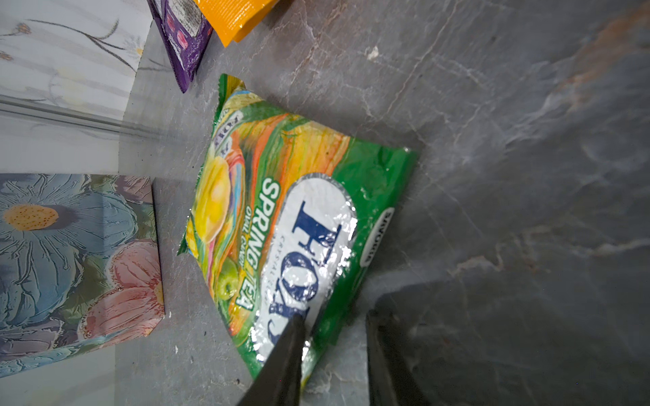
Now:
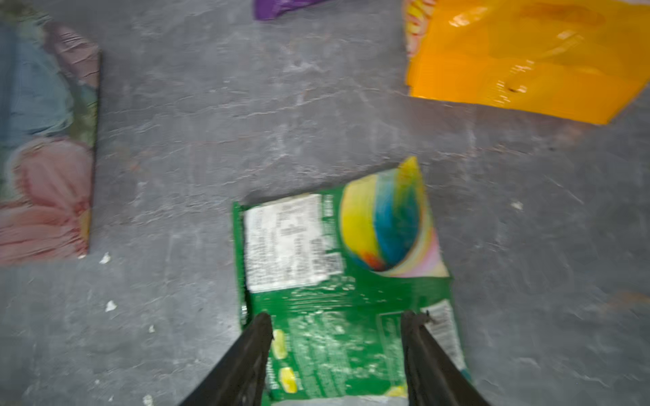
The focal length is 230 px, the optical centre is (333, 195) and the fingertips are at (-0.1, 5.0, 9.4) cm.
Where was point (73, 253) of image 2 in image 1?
[155, 315]
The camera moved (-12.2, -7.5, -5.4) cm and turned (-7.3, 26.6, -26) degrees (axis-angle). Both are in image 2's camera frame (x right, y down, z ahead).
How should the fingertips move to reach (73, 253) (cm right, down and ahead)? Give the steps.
Match in image 1: (155, 315)
Lens distortion: small
Without the rotation = (155, 315) rotated by (7.3, -26.6, 26) degrees = (-200, 170)
Parallax in x = -200 − 73 = -273 px
Pixels from centre = -200 − 333 = -533 px
Depth = (focal length × move right − pixels from centre × move ahead) ÷ parallax = (230 × (-12.2) − (-533) × (-5.4)) ÷ (-273) = (-2806 − 2878.2) ÷ (-273) = -5684.2 ÷ (-273) = 20.8 cm
Right of the camera ≈ -23.6 cm
Down from the camera ≈ 4.9 cm
Offset = (right, down, depth) − fingertips = (-23.6, 4.9, 20.8) − (-0.1, 5.0, 9.4) = (-23.5, -0.1, 11.4) cm
If I closed now, would that point be between the fingertips? no
